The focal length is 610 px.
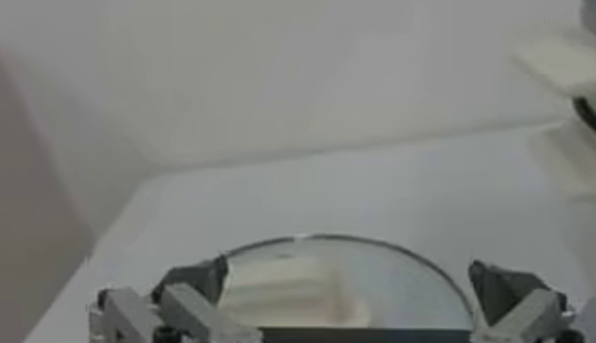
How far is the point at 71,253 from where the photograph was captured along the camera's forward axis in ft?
2.774

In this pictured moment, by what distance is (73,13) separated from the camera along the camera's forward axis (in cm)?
70.0

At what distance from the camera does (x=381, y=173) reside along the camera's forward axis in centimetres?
65.0

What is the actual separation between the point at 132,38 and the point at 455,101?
37.7cm

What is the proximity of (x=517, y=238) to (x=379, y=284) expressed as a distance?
0.399 feet

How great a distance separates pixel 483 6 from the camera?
24.97 inches

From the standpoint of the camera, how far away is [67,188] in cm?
80.2

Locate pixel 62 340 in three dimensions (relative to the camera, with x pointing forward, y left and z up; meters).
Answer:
(0.511, 0.189, -0.134)

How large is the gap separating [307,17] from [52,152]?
0.369m

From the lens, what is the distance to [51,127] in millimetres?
767

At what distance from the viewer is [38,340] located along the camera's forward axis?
519mm

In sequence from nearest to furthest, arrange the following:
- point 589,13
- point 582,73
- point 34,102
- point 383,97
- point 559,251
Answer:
point 582,73 → point 589,13 → point 559,251 → point 383,97 → point 34,102

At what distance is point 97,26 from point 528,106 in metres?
0.501

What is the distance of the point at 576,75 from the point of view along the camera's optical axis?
11.06 inches

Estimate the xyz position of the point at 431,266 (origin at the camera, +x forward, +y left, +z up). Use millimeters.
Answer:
(485, -106, -74)

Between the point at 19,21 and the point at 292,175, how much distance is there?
14.40 inches

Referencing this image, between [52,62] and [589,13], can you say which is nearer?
[589,13]

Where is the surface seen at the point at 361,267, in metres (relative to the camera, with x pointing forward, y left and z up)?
(0.507, -0.052, -0.078)

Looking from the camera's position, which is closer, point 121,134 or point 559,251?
point 559,251

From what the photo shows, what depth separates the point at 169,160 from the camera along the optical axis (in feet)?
2.505

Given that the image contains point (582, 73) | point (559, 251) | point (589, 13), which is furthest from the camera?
point (559, 251)

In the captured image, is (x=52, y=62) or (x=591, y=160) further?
(x=52, y=62)

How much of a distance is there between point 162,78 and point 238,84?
91mm
